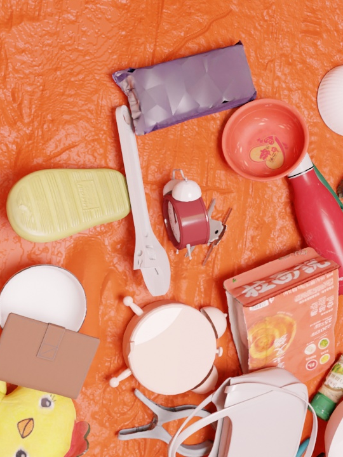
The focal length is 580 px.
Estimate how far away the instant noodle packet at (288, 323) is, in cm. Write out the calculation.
Opposite edges: (305, 247), (304, 382)
True size across the line of sight ≈ 20.8 cm
Size in the image = sqrt((305 - 304)^2 + (382 - 247)^2) = 135 px
Depth = focal length * true size / size in the image = 580 * 20.8 / 135 = 89.4 cm
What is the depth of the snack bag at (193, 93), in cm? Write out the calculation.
Opposite edges: (128, 103), (249, 67)
True size across the line of sight ≈ 18.3 cm
Size in the image = sqrt((249 - 128)^2 + (103 - 67)^2) = 126 px
Depth = focal length * true size / size in the image = 580 * 18.3 / 126 = 84.2 cm
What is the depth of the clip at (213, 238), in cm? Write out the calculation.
Opposite edges: (232, 207), (202, 264)
True size across the line of sight ≈ 9.6 cm
Size in the image = sqrt((232 - 202)^2 + (264 - 207)^2) = 64 px
Depth = focal length * true size / size in the image = 580 * 9.6 / 64 = 87.0 cm
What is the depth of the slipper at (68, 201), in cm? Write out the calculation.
Opposite edges: (7, 215), (126, 185)
True size across the line of sight ≈ 16.6 cm
Size in the image = sqrt((126 - 7)^2 + (215 - 185)^2) = 123 px
Depth = focal length * true size / size in the image = 580 * 16.6 / 123 = 78.3 cm
